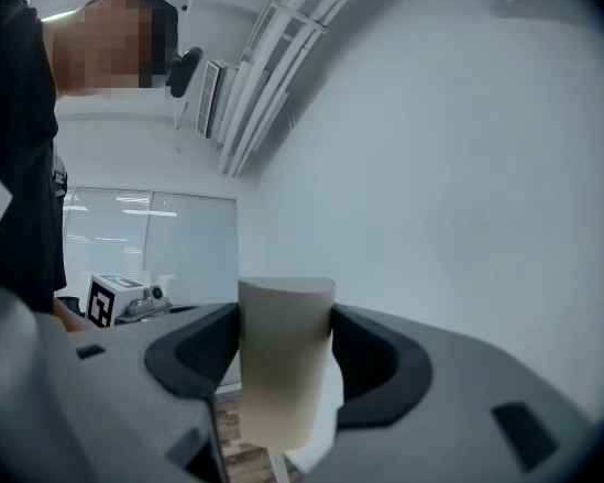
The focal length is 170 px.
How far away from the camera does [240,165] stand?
187.0 cm

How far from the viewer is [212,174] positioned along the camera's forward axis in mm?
1882

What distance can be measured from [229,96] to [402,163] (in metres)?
1.502

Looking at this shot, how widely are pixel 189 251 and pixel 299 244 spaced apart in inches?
48.41

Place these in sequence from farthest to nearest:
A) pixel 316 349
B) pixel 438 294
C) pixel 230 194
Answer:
pixel 230 194, pixel 438 294, pixel 316 349

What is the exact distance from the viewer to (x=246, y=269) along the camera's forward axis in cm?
188.7

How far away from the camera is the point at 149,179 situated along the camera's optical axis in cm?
142.6

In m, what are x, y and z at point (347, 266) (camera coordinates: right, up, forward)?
(0.253, -0.144, 0.922)

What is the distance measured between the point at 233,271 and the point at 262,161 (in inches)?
56.54

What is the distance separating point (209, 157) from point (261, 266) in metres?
1.616

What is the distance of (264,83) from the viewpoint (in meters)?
0.998

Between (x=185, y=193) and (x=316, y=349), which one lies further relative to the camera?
(x=185, y=193)

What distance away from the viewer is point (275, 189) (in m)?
1.657

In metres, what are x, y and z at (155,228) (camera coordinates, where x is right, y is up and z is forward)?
(-1.568, 0.110, 1.418)

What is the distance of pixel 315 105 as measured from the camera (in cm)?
108.2

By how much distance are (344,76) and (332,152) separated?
57.4cm

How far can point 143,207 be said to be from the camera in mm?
1367

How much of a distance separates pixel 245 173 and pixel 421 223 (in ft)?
7.184

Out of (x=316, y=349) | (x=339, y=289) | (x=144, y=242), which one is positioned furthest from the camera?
(x=144, y=242)

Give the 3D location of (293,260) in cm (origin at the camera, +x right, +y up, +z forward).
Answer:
(-7.4, -15.8, 139.2)

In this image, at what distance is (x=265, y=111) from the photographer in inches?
47.75

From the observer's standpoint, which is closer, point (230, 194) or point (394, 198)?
point (394, 198)

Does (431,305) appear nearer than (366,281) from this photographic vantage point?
Yes
